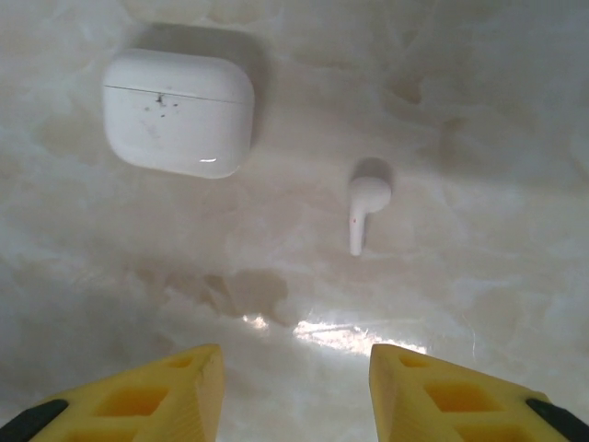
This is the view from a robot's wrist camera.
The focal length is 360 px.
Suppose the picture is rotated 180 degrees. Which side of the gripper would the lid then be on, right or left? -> right
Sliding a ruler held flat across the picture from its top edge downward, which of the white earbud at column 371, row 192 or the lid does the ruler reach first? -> the lid
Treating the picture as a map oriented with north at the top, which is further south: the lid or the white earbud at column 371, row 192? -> the white earbud
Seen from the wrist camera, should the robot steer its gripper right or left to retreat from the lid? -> right
